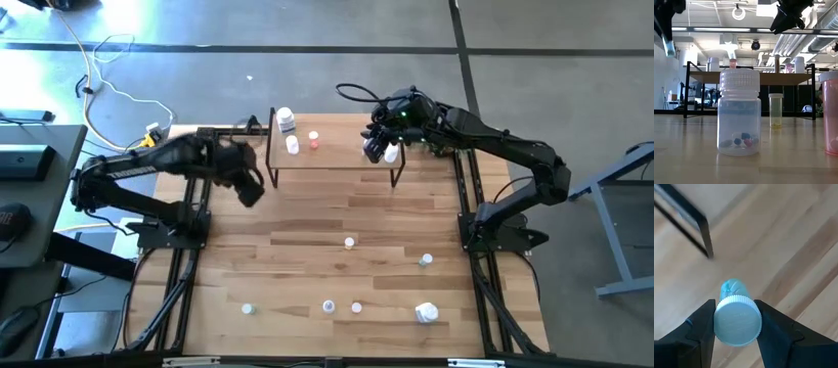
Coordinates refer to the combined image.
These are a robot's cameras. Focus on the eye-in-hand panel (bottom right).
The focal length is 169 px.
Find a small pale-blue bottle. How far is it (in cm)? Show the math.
Position in the image: (735, 316)
Edge pixels: (714, 312), (760, 312)
Span in pixels = 760 - 714 = 46 px
Actual span: about 2.3 cm
Depth = focal length * actual span / span in pixels = 169 * 2.3 / 46 = 8.4 cm
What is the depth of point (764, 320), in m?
0.085
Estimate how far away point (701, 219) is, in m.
0.150
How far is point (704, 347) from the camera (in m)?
0.063
